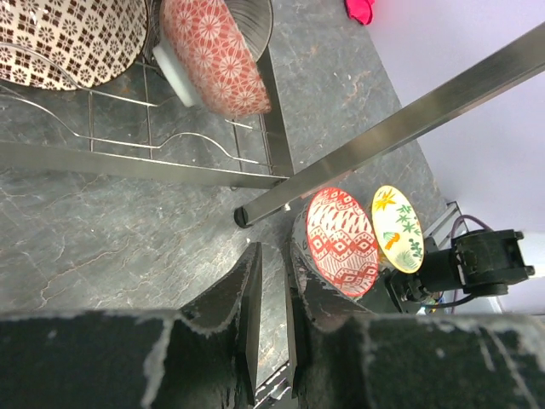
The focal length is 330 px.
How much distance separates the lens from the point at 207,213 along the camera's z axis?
319 mm

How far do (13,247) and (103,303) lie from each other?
0.068 m

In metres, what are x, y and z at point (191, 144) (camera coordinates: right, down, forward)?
(-0.086, -0.059, 0.332)

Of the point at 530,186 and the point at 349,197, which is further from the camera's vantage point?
the point at 530,186

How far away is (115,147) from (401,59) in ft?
2.297

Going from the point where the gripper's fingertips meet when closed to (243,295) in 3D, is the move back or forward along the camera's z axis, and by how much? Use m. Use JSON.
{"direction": "back", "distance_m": 0.063}

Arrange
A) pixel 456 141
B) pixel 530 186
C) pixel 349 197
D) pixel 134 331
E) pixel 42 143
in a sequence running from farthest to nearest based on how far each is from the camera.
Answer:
pixel 456 141
pixel 530 186
pixel 349 197
pixel 42 143
pixel 134 331

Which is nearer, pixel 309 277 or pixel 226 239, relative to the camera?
pixel 309 277

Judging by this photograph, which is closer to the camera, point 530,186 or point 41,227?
point 41,227

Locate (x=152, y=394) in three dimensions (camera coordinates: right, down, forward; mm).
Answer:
(-11, 17, 30)

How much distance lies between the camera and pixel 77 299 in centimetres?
22.7

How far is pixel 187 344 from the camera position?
3.9 cm

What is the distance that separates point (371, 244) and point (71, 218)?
0.989 feet

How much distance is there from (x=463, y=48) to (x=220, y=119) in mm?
589

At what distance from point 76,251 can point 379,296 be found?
1.221 ft

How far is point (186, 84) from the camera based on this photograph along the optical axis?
247mm

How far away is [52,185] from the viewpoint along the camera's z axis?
0.238 m

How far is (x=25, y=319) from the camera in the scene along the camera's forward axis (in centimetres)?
3.4

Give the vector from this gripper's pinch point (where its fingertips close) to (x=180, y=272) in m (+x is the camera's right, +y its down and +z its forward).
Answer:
(-0.080, 0.039, 0.133)

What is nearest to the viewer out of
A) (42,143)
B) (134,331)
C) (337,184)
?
(134,331)

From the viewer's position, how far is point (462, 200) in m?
0.759

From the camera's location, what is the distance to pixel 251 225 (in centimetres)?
34.6

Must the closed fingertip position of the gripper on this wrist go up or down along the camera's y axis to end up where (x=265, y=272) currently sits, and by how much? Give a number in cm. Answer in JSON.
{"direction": "down", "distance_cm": 5.1}

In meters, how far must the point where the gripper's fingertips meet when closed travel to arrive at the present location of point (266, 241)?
0.209

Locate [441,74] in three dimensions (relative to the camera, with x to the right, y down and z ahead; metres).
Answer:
(0.357, -0.281, 0.715)

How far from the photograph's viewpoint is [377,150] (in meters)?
0.231

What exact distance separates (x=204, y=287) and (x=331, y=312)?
23.8 centimetres
